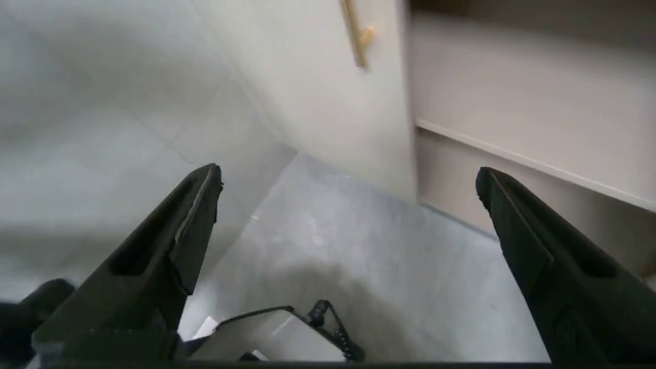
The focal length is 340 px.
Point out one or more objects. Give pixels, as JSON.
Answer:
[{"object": "bare shelf", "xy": [533, 103]}]

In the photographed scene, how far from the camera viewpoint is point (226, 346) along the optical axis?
62.6cm

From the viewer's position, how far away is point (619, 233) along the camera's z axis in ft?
2.023
